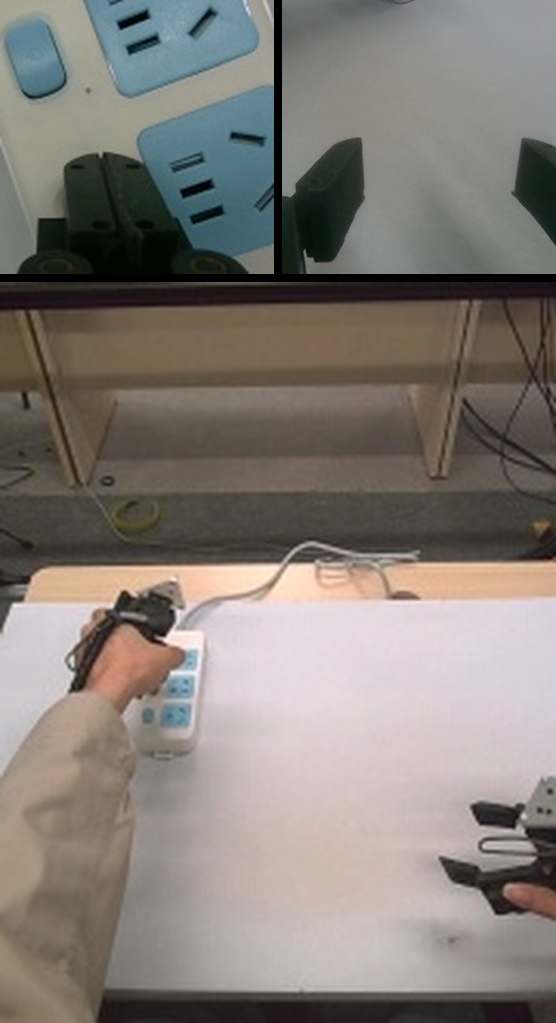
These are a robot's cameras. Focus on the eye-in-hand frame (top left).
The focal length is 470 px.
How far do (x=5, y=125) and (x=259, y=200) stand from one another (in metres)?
0.062

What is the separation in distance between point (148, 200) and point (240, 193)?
0.115 feet

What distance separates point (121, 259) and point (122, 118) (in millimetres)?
43

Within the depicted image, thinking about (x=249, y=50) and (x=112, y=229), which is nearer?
(x=112, y=229)

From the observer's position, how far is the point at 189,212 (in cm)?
10.9

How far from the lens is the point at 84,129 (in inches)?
4.33

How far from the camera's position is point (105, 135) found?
4.33 inches

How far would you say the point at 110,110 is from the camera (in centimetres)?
11.0

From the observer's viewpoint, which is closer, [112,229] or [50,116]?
[112,229]

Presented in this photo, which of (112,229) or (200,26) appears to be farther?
(200,26)

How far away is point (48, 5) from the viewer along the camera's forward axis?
112mm

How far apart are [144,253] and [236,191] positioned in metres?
0.042

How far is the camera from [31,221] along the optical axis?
10.8cm

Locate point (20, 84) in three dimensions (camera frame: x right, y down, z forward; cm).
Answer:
(-2.8, -1.3, 11.1)

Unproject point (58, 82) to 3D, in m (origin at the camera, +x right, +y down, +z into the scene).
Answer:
(-0.019, -0.013, 0.110)

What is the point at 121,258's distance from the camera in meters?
0.074

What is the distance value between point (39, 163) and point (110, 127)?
0.062ft

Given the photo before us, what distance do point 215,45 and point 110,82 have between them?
25 millimetres

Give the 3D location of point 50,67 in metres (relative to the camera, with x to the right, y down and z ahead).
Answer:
(-0.021, -0.017, 0.110)

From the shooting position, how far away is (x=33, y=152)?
0.361 feet

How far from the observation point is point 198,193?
0.109 m
